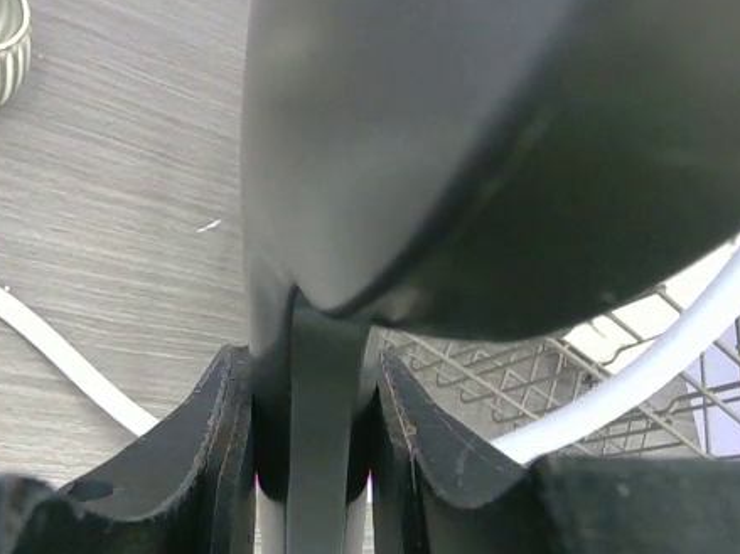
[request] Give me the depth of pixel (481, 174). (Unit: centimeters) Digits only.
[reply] 6.3
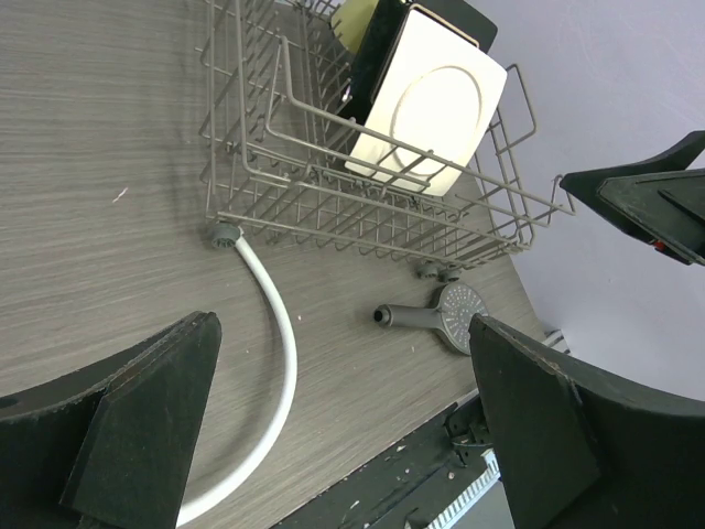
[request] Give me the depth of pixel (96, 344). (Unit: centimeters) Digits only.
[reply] 39.2
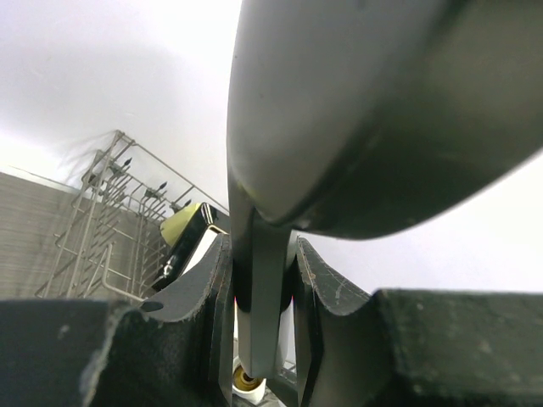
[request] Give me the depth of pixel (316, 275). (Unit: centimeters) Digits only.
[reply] 10.0
